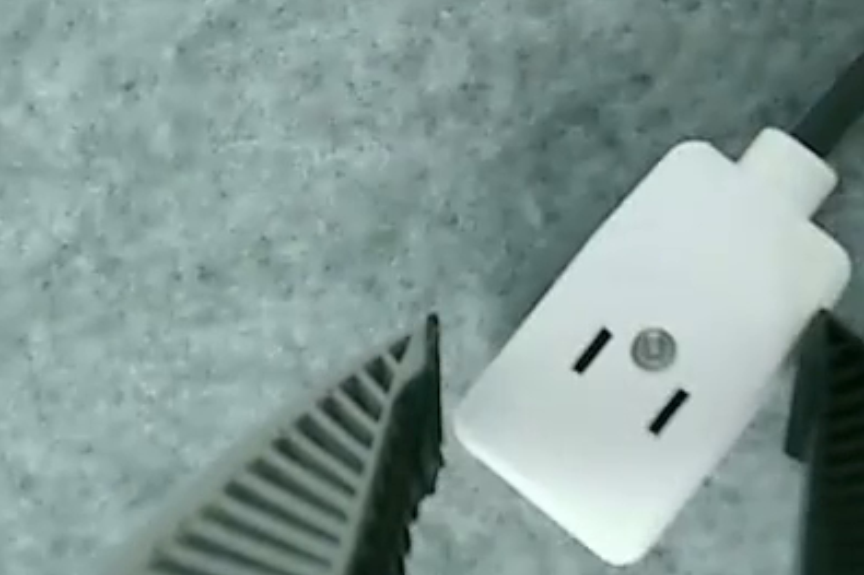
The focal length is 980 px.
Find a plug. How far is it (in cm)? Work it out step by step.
Pixel: (644, 361)
Edges: (534, 502), (810, 152)
Size in pixels = √((810 − 534)² + (502 − 152)²) = 446 px
Real size ≈ 5.6 cm
Distance = focal length × real size ÷ size in pixels = 980 × 5.6 ÷ 446 = 12.3 cm
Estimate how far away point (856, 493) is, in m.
0.092
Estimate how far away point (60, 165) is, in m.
0.155
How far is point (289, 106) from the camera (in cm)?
14.8
